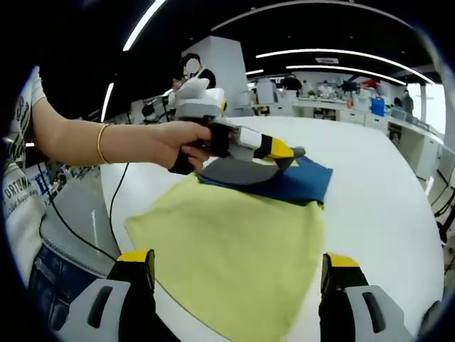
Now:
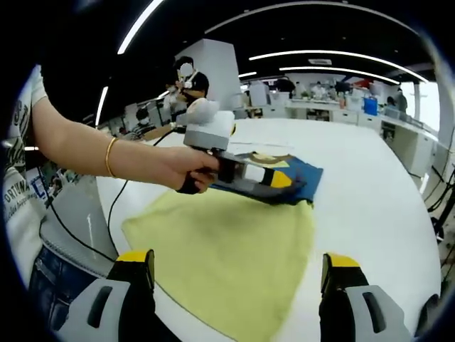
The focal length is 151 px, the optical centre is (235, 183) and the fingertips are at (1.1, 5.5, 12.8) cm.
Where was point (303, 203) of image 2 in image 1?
[313, 204]
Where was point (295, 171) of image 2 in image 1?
[304, 170]
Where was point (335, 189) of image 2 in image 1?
[345, 190]
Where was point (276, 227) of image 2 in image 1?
[284, 227]
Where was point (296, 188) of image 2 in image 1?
[306, 188]
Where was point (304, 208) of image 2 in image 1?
[314, 209]
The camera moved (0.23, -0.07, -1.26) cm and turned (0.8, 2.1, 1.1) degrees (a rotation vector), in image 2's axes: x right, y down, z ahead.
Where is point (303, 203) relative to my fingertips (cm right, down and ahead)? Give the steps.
In image 1: (313, 204)
Lens distortion: small
Without the rotation = (313, 204) rotated by (-0.8, -2.1, -1.1) degrees = (307, 204)
Shift in x = 307 - 303 = 4 px, too small to triangulate
Estimated depth: about 24.2 cm
Right of the camera: about 11.7 cm
Down from the camera: about 3.5 cm
Offset = (right, down, depth) - fingertips = (11.7, 3.5, 24.2) - (1.1, 5.5, 12.8) = (10.6, -2.0, 11.4) cm
Is that point where the fingertips would close? no
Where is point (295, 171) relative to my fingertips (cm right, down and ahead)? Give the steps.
In image 1: (304, 170)
Lens distortion: small
Without the rotation = (304, 170) rotated by (-0.8, -2.1, -1.1) degrees = (297, 171)
Shift in x = 297 - 295 = 2 px, too small to triangulate
Estimated depth: about 34.3 cm
Right of the camera: about 14.4 cm
Down from the camera: about -2.9 cm
Offset = (right, down, depth) - fingertips = (14.4, -2.9, 34.3) - (1.1, 5.5, 12.8) = (13.3, -8.4, 21.5) cm
Is that point where the fingertips would close? no
